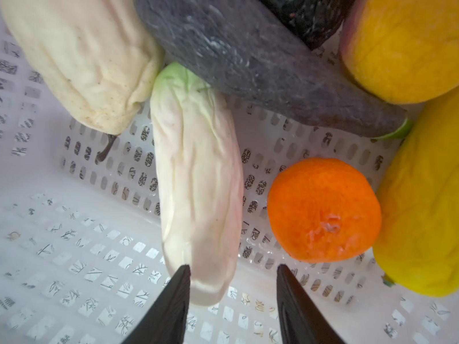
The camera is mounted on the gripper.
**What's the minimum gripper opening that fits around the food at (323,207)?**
0.056 m

